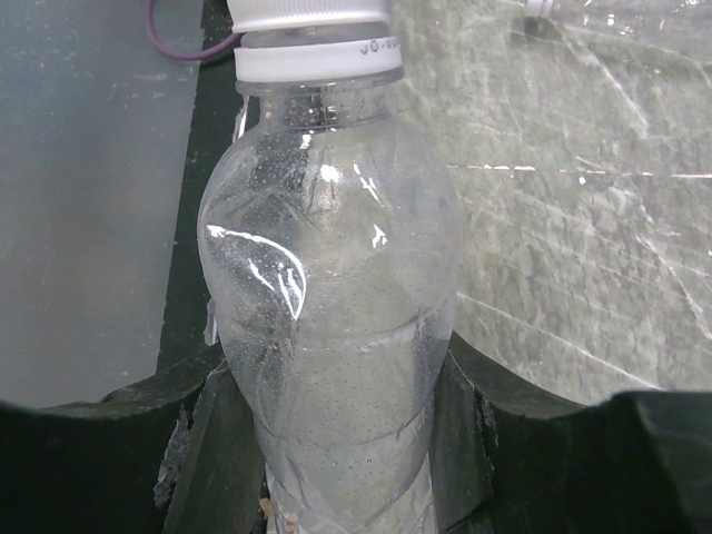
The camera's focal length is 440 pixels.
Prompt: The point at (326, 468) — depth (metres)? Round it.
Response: About 0.09 m

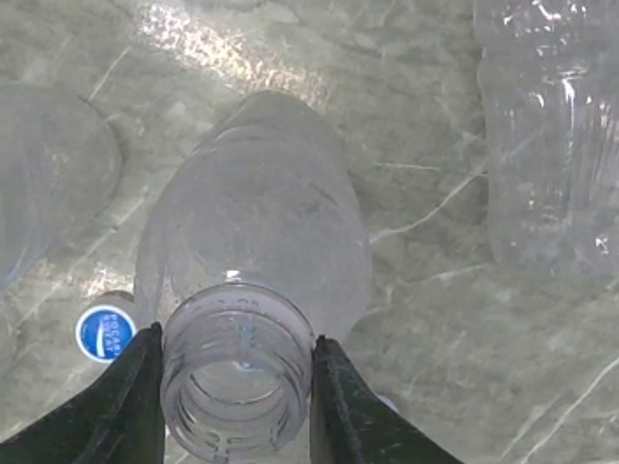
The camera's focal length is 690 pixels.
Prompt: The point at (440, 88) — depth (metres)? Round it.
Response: About 0.32 m

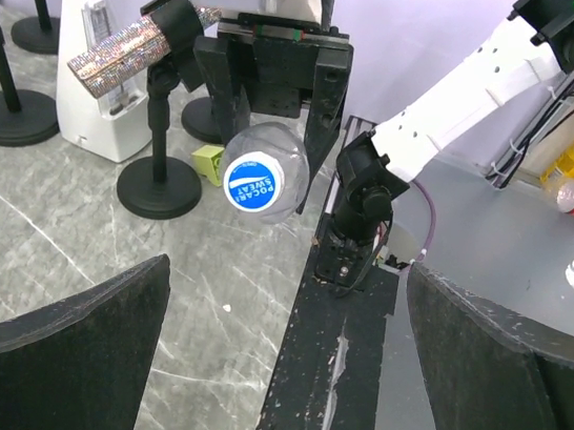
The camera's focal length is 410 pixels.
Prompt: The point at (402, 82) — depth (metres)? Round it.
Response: About 0.72 m

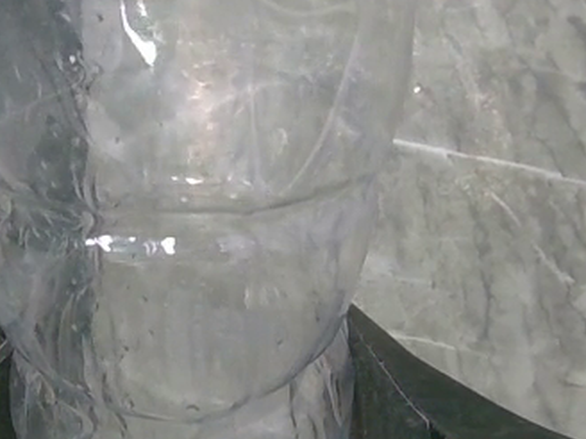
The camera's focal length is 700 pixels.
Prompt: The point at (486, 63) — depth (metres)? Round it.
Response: About 0.29 m

